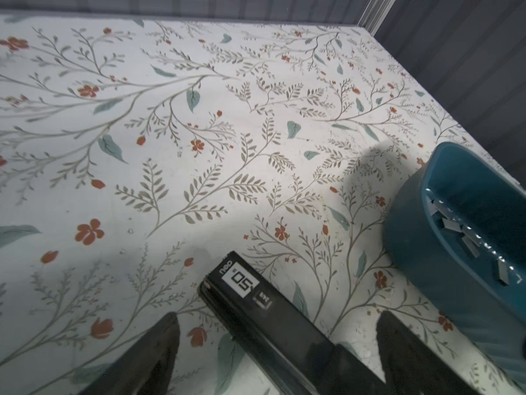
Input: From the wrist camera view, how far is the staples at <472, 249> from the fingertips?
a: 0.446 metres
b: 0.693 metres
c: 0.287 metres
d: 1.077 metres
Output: c
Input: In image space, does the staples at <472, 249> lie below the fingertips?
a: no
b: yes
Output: a
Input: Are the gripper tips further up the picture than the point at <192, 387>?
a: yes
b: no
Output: a
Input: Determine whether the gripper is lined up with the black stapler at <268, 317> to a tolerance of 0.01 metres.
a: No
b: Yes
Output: a
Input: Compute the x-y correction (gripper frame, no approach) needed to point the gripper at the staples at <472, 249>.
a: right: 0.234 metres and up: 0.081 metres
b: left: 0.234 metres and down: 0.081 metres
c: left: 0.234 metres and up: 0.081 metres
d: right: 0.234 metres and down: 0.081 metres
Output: d
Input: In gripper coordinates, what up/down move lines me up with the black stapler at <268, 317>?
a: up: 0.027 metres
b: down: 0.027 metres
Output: b
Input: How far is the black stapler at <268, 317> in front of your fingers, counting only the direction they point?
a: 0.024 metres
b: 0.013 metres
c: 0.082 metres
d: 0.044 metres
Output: a
